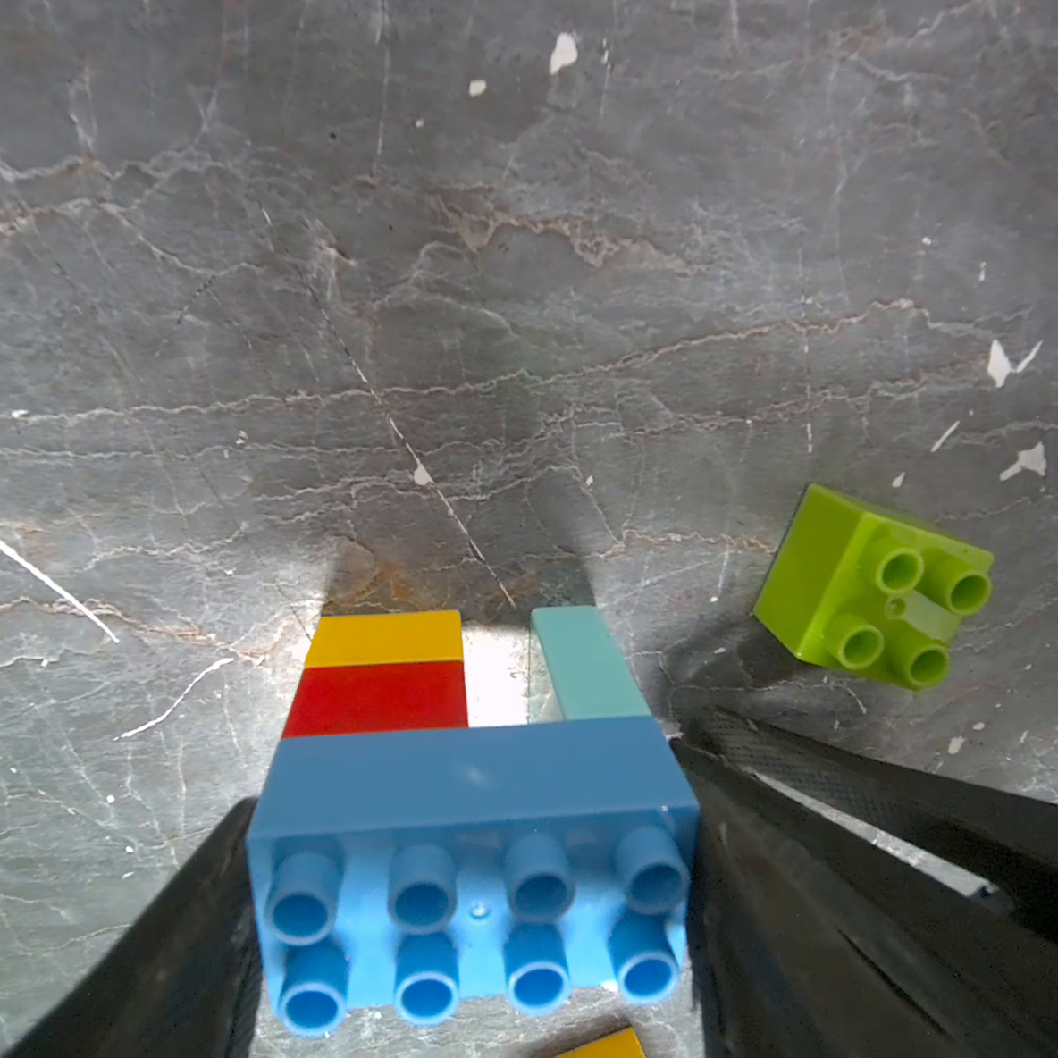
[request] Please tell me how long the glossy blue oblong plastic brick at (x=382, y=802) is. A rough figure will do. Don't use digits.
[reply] Two inches.
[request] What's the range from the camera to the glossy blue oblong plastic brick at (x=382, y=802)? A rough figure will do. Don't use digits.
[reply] Three inches.
